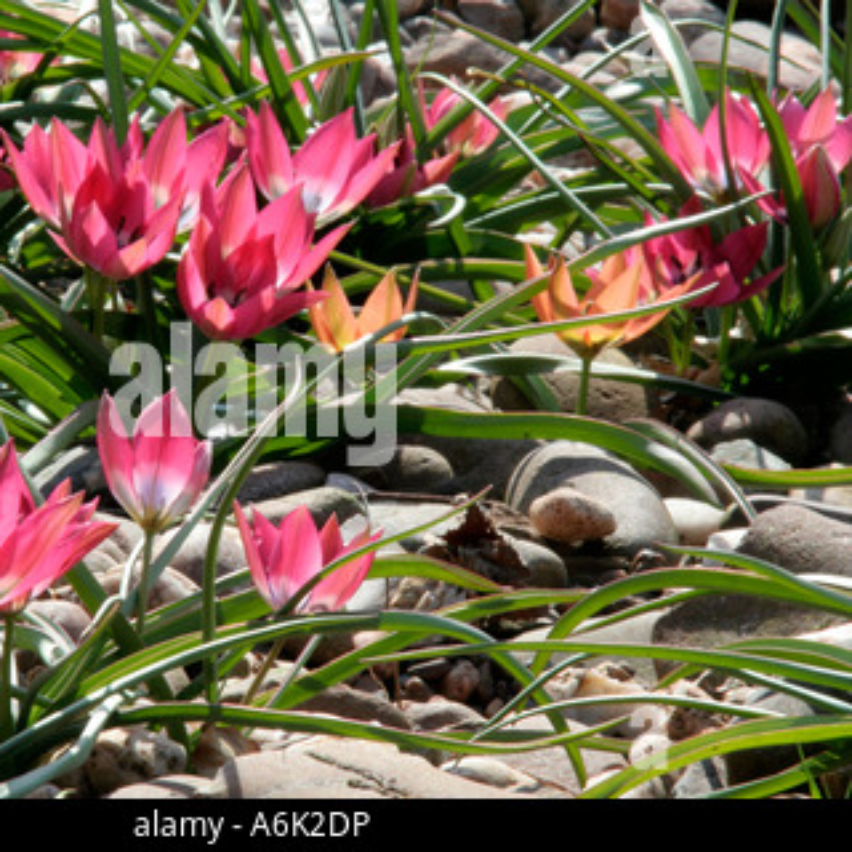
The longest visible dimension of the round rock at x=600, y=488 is 7.6 centimetres.
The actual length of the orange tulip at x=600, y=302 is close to 7.1 centimetres.
